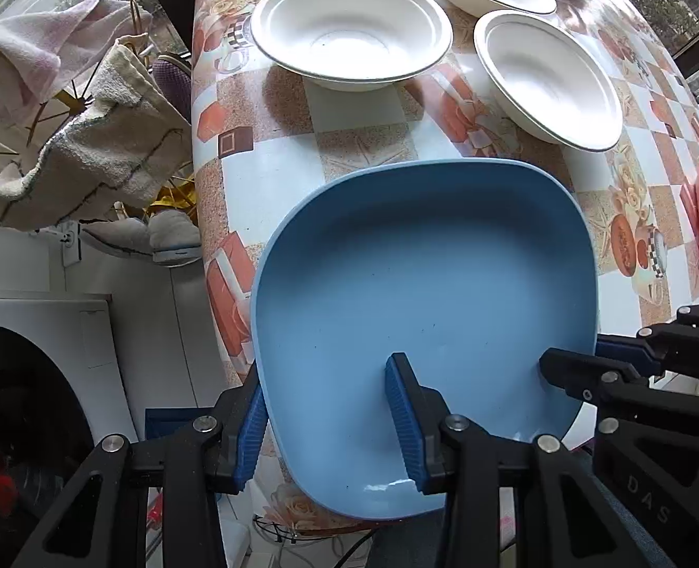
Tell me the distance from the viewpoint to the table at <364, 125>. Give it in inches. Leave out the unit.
7.2

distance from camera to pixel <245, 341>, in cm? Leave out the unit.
17.0

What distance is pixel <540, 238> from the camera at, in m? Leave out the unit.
0.131

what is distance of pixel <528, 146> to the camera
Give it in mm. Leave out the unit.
186

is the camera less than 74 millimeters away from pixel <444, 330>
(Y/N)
N

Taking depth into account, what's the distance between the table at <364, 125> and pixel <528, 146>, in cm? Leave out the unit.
11.7

